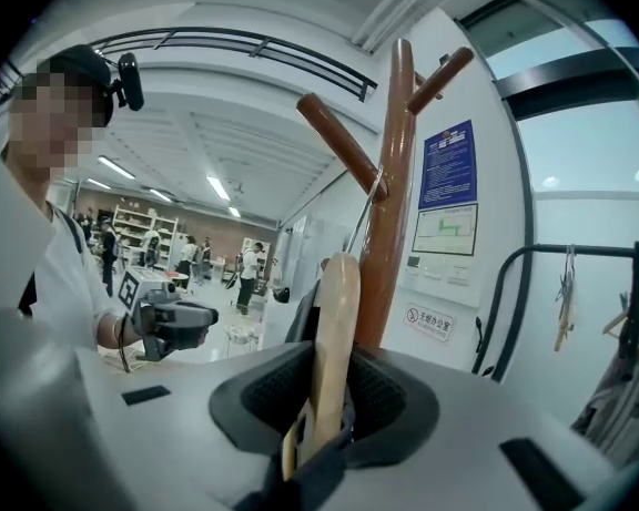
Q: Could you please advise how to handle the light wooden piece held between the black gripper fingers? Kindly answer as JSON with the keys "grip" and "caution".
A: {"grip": "Hold it firmly but gently between the fingers", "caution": "Move slowly to avoid knocking it against the brown wooden stand"}
Q: Looking at this photo, would you say the point at column 388, row 261 is nearer to the camera than the point at column 192, row 334?
A: yes
Q: What distance separates the point at column 208, row 236 from the camera?
A: about 561.7 centimeters
Q: Distance of the point at column 350, row 182 from the lens?
A: about 167.0 centimeters
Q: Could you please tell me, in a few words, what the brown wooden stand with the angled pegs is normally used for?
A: Hanging coats and other clothes.
Q: How much distance separates the camera from the rack pole located at column 392, row 215?
A: about 12.0 centimeters
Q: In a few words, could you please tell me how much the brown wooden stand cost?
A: The photo can't tell us its price.
